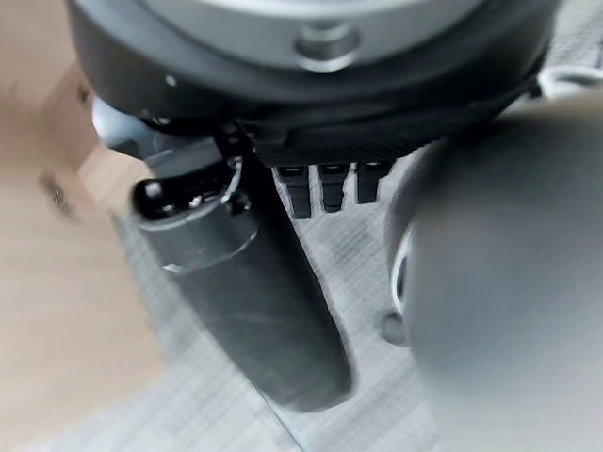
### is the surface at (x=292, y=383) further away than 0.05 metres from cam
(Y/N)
Y

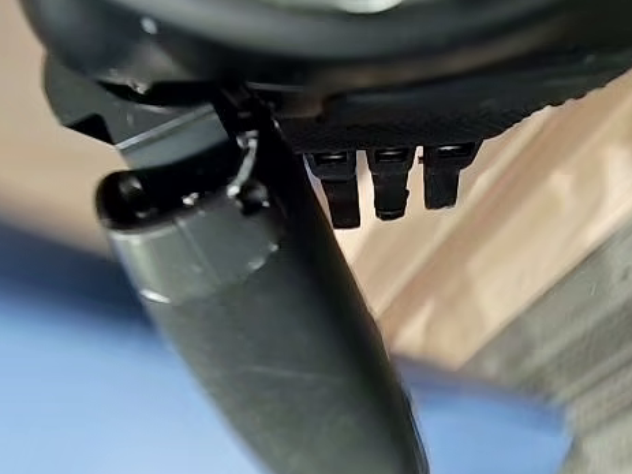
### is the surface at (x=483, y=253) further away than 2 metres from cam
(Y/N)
N

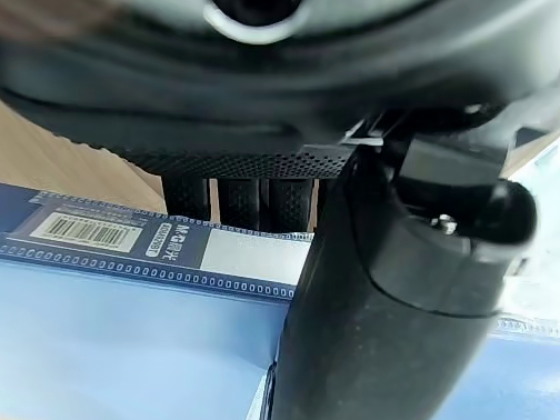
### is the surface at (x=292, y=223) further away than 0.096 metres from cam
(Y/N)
Y

